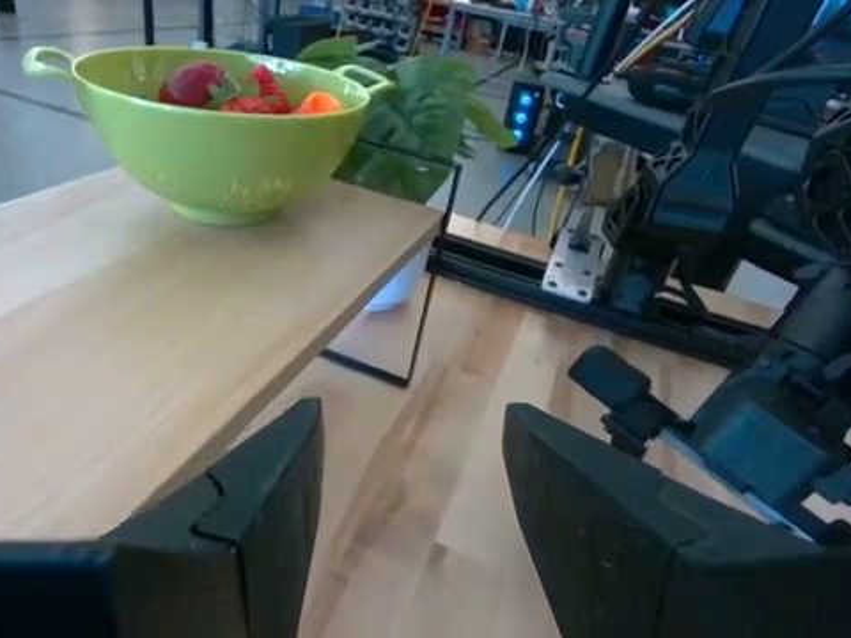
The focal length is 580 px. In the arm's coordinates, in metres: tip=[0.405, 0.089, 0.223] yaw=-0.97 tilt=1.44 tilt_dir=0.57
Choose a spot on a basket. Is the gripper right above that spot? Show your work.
Basket: at (226, 123)
Going straight down, the gripper lands at: (362, 632)
Error right in the picture ≈ -0.072 m
Error up in the picture ≈ 0.167 m
Picture right, in the arm's axes = (cos(yaw), sin(yaw)) = (cos(-0.97), sin(-0.97)) = (0.565, -0.825)
Picture up, in the arm's axes = (-sin(yaw), cos(yaw)) = (0.825, 0.565)
Move = error right × picture right + error up × picture up = -0.072 × (0.565, -0.825) + 0.167 × (0.825, 0.565) = (0.097, 0.154) m
Target = tip + move = (0.405, 0.089) + (0.097, 0.154) = (0.502, 0.243) m
Length of the move = √(0.097² + 0.154²) = 0.182 m
Lined up (within 0.02 m)? 0.182 ≥ 0.02, so no
